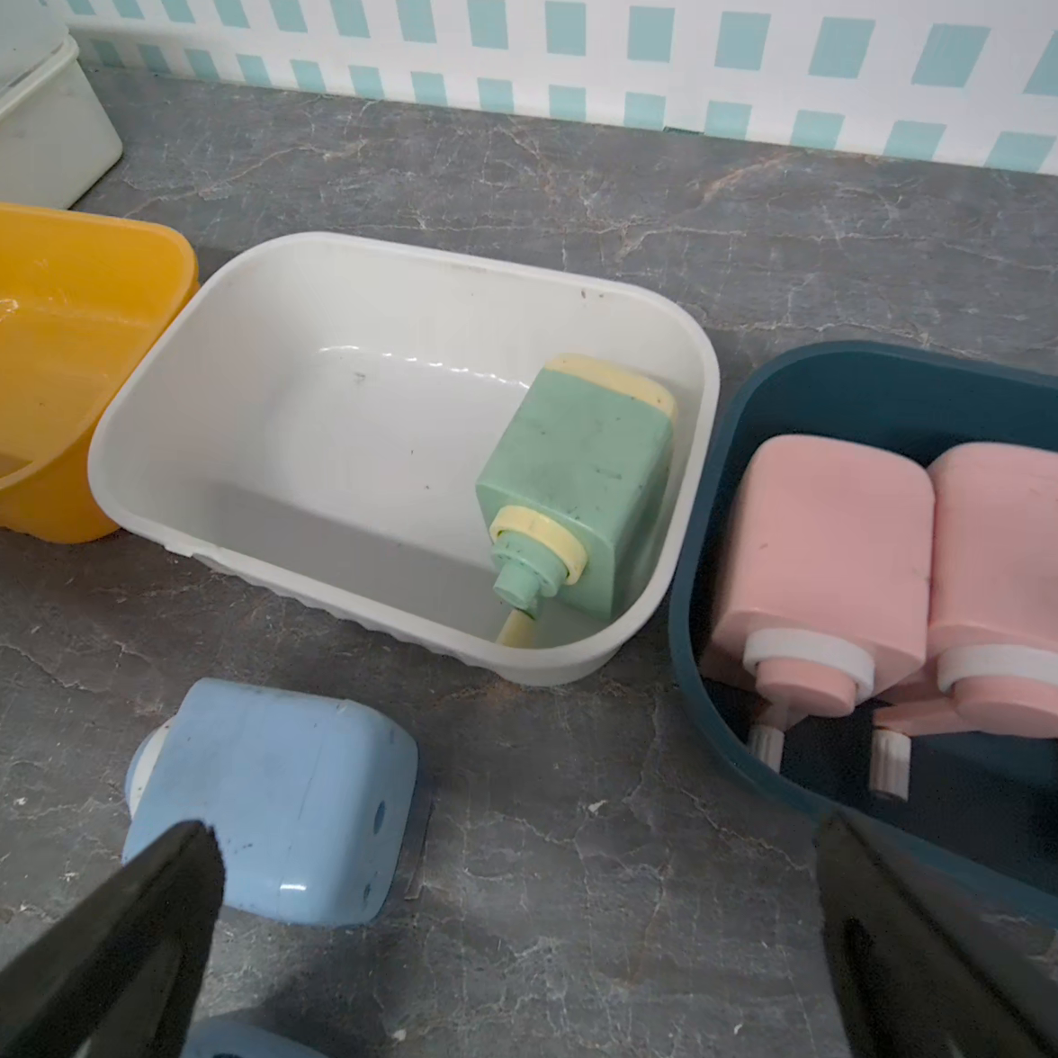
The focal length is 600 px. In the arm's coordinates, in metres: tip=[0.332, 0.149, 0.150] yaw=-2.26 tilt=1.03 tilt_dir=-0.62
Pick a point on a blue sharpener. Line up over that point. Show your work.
Blue sharpener: at (277, 814)
Spot straight below the gripper: (557, 904)
Error right in the picture ≈ -0.072 m
Error up in the picture ≈ 0.016 m
Picture right, in the arm's axes = (cos(yaw), sin(yaw)) = (cos(-2.26), sin(-2.26)) = (-0.636, -0.772)
Picture up, in the arm's axes = (-sin(yaw), cos(yaw)) = (0.772, -0.636)
Move = error right × picture right + error up × picture up = -0.072 × (-0.636, -0.772) + 0.016 × (0.772, -0.636) = (0.058, 0.045) m
Goal = tip + move = (0.332, 0.149) + (0.058, 0.045) = (0.390, 0.194) m
Length of the move = √(0.058² + 0.045²) = 0.073 m
Lined up before the move (within 0.02 m)? 0.073 ≥ 0.02, so no
